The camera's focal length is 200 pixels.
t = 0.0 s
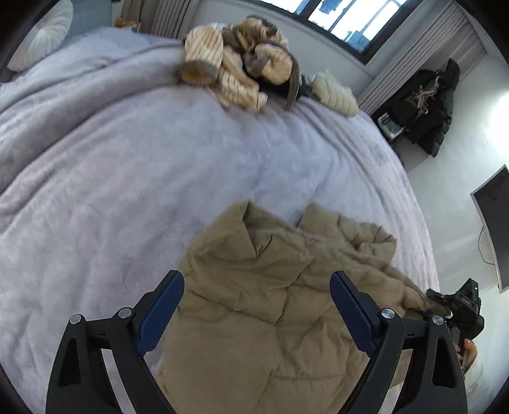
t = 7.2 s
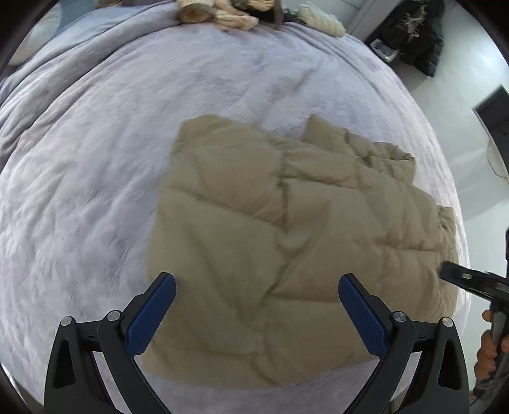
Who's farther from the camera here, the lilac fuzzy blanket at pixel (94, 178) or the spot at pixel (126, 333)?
the lilac fuzzy blanket at pixel (94, 178)
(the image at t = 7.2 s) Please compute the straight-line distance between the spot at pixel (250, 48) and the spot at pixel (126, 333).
around 0.588 meters
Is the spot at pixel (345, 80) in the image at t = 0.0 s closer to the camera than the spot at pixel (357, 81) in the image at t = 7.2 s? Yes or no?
no
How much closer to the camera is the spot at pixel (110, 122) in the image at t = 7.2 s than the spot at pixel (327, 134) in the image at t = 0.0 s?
0.369 meters
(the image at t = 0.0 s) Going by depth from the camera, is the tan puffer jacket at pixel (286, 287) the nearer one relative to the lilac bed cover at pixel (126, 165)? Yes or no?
yes
